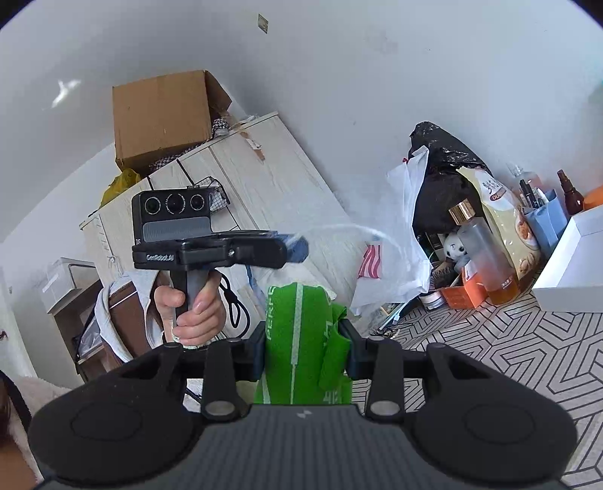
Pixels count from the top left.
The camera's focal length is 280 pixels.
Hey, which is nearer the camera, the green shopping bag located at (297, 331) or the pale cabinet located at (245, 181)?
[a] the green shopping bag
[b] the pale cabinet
[a] the green shopping bag
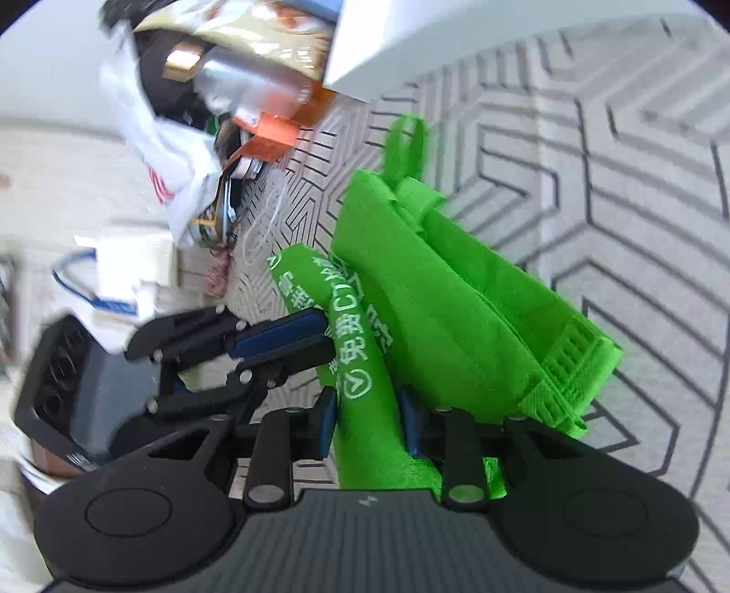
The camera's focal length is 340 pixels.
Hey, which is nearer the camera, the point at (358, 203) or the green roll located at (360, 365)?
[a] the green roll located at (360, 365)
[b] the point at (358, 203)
[a] the green roll located at (360, 365)
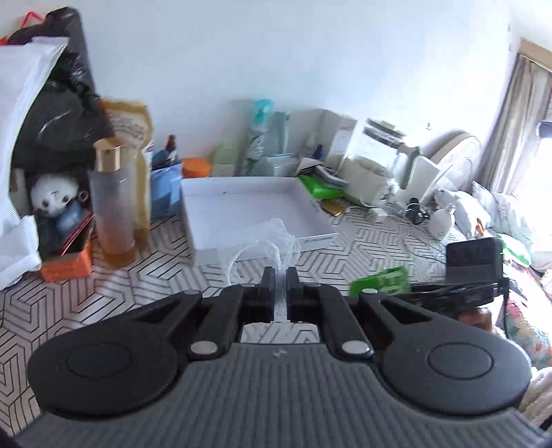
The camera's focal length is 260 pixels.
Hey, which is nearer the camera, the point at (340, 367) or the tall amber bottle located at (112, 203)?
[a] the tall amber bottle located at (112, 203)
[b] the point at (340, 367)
[b] the point at (340, 367)
